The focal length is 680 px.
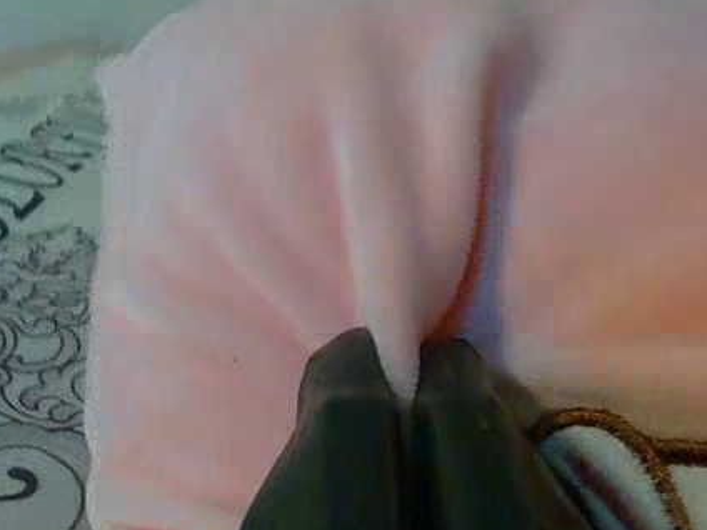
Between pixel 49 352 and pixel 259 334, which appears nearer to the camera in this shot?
pixel 259 334

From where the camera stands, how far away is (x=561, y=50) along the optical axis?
0.12 m

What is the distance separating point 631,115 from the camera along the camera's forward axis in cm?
11.1

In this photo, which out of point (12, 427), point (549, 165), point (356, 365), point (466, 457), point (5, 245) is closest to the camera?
point (466, 457)

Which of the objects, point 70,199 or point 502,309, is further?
point 70,199

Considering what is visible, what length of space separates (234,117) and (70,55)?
0.83 meters

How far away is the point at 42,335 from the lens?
0.28 metres

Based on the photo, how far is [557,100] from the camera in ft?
0.38

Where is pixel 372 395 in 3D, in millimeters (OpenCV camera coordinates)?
(2, 15, 78)

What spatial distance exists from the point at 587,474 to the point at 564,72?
0.225 ft

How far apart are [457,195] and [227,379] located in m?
0.05

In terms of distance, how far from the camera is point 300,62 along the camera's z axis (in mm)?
126

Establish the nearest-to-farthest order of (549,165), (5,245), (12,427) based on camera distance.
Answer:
(549,165) < (12,427) < (5,245)

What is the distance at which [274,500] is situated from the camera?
66 mm

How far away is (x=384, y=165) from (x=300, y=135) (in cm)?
1.8

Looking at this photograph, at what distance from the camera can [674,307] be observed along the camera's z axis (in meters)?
0.10

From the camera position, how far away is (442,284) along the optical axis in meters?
0.10

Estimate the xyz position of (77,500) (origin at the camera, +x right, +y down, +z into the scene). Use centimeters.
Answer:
(-8.5, 7.3, 20.3)

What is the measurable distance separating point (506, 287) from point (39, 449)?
183 millimetres

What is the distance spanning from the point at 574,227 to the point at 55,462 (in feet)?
0.61

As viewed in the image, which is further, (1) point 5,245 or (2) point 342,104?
(1) point 5,245

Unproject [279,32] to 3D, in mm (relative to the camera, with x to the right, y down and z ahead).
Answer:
(-15, -46, 136)

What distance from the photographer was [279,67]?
128mm
